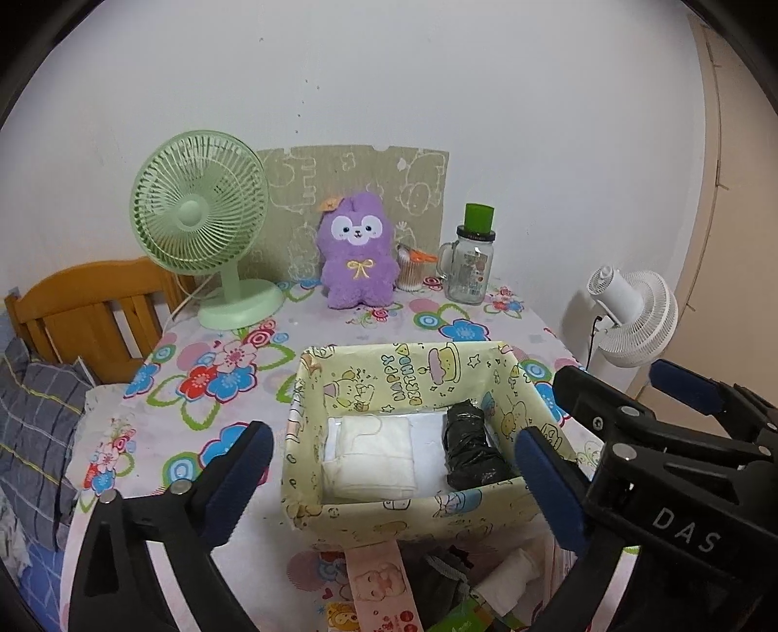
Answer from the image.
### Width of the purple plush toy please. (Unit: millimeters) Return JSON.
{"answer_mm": 121}

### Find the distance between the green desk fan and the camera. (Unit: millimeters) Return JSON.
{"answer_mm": 294}

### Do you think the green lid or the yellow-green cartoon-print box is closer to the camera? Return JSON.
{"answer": "yellow-green cartoon-print box"}

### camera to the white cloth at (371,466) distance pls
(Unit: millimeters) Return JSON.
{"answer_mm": 230}

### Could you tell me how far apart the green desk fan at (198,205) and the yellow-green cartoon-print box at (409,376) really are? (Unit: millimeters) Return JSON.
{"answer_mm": 333}

